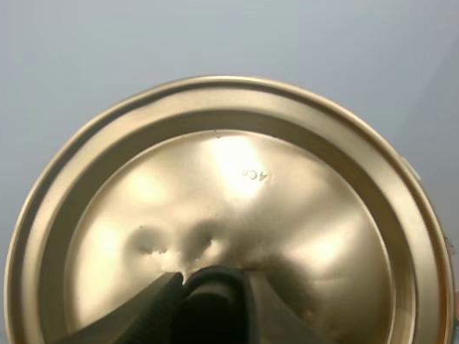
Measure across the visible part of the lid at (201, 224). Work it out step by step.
Physical span: about 16.6 cm
Edges: (28, 200), (448, 259)
Span in pixels = sqrt((448 - 28)^2 + (259 - 200)^2) = 424 px
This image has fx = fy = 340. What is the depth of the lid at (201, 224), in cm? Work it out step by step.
Depth = focal length * physical span / span in pixels = 340 * 16.6 / 424 = 13.3 cm
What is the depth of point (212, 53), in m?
0.409
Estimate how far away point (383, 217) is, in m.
0.132
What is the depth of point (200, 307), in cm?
10.8
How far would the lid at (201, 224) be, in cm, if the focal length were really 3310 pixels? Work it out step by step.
Depth = focal length * physical span / span in pixels = 3310 * 16.6 / 424 = 129.6 cm
